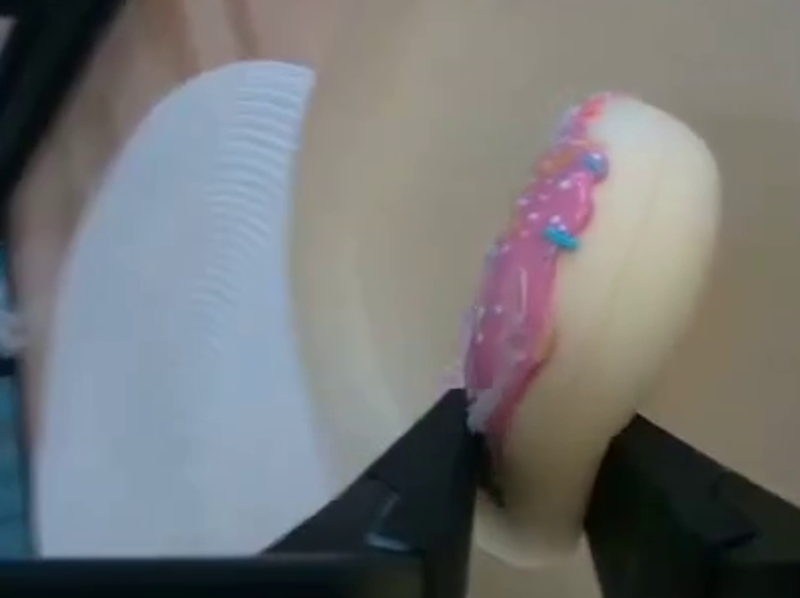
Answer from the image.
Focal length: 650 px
What's your best estimate of how long the pink-iced donut is? [mm] No need to be exact.
Answer:
56
The pink-iced donut at (587, 317) to the plain underside at (607, 427), how far? [mm] No need to be exact.
Answer:
16
how wide the pink-iced donut is? [mm] No need to be exact.
Answer:
26
